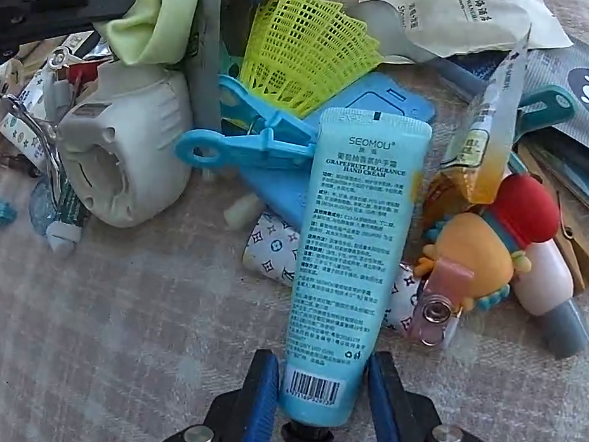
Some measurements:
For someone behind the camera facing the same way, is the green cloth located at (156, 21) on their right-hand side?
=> no
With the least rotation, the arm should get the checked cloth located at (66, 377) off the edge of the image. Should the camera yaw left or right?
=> right
